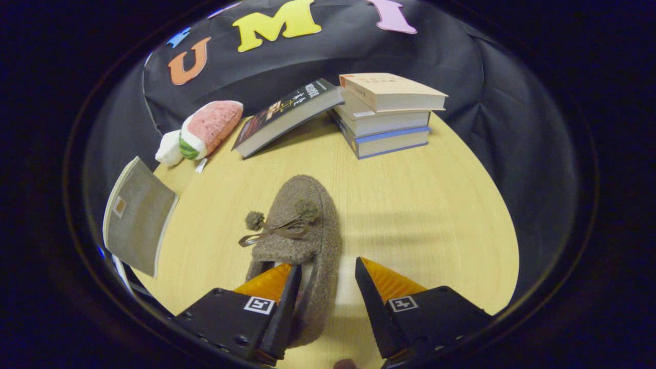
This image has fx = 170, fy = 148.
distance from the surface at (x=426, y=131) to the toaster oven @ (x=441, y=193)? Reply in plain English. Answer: I can't tell, because I don't see any toaster oven.
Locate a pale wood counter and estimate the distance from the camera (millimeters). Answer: (x=425, y=215), 198 mm
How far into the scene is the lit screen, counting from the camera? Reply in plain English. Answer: This image doesn't seem to have a lit screen in it.
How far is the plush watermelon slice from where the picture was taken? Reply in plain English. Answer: 338 mm.
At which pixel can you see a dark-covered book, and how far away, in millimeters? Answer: (x=287, y=117), 284 mm
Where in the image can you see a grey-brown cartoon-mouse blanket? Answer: I can't answer that: there isn't a grey-brown cartoon-mouse blanket in the photo.
